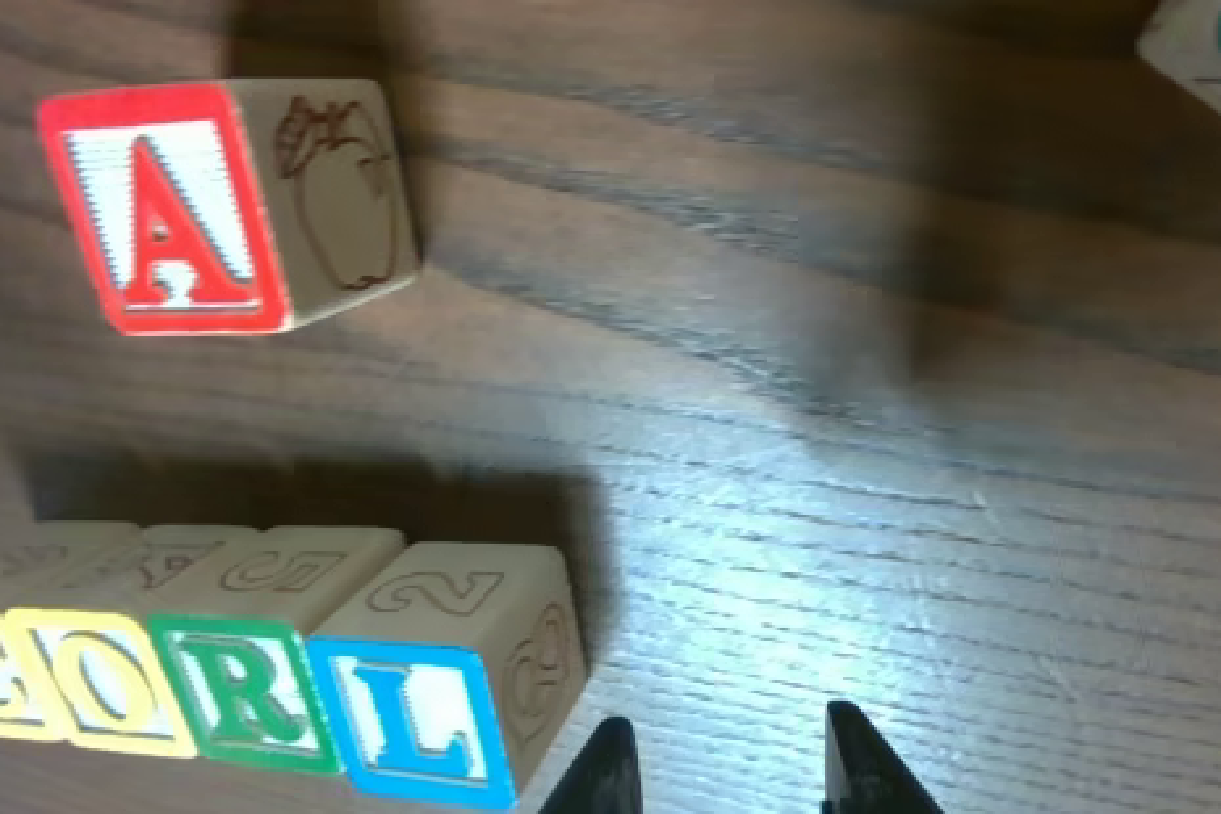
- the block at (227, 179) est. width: 1.1 in
